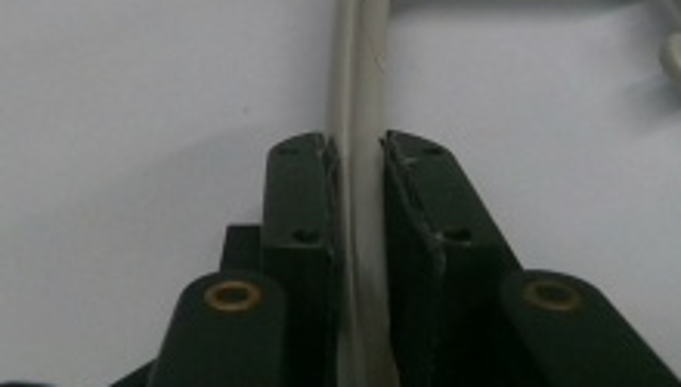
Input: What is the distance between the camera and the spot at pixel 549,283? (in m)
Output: Around 0.069 m.
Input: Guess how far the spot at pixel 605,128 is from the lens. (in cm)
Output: Estimated at 12.2 cm.
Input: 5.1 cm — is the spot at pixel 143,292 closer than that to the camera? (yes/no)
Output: No.
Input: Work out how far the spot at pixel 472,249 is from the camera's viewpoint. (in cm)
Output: Maybe 6.9 cm.
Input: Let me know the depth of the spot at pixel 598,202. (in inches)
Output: The spot at pixel 598,202 sits about 4.6 in away.
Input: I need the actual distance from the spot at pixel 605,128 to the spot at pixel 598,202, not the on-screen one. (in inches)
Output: approx 0.6 in
